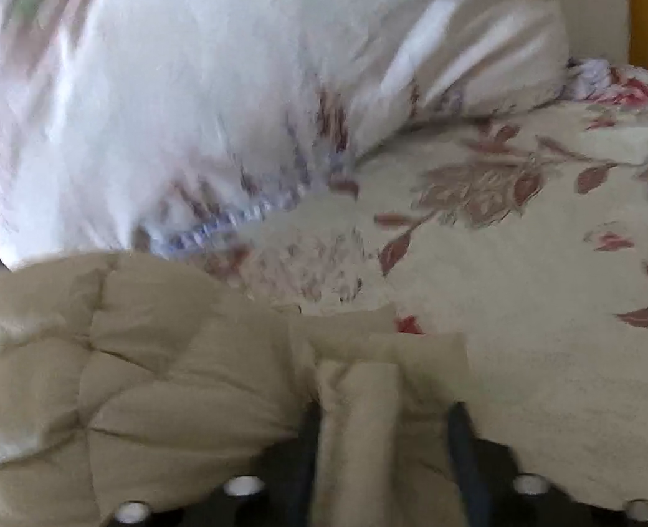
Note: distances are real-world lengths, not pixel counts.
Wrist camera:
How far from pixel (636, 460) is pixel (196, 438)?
14.7 centimeters
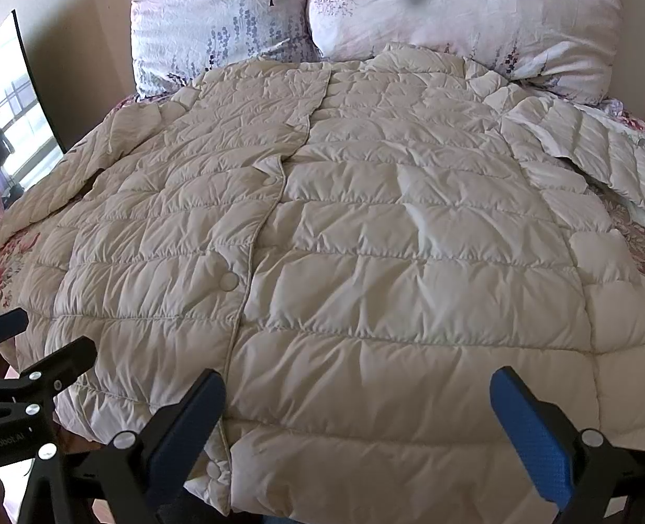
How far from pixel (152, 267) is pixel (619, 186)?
39.1 centimeters
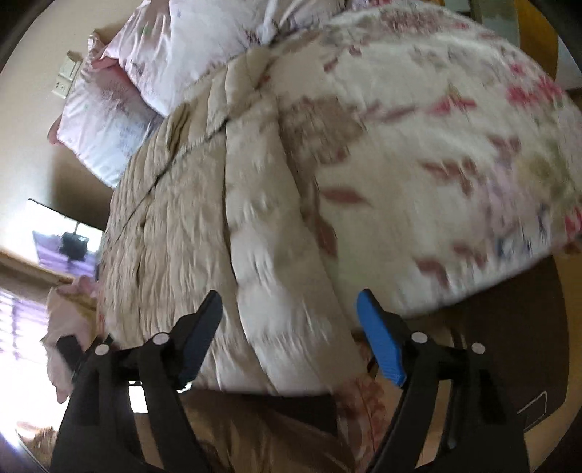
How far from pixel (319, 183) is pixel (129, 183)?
43.4 centimeters
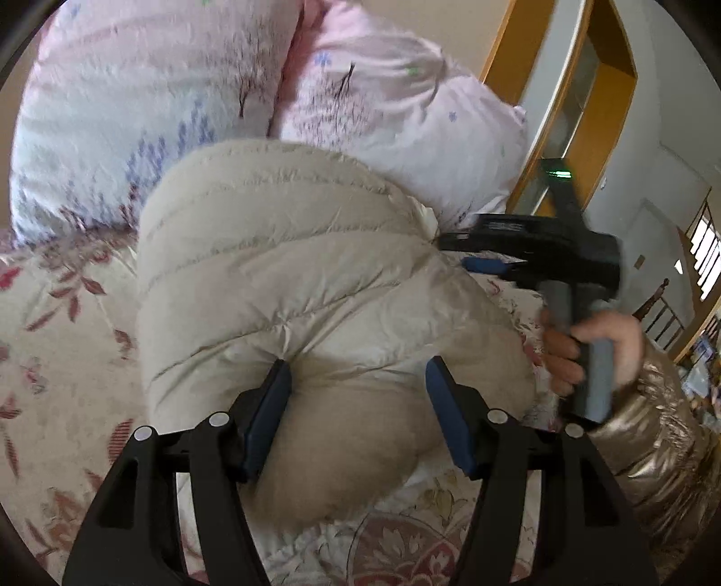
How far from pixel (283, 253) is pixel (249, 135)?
23.3 centimeters
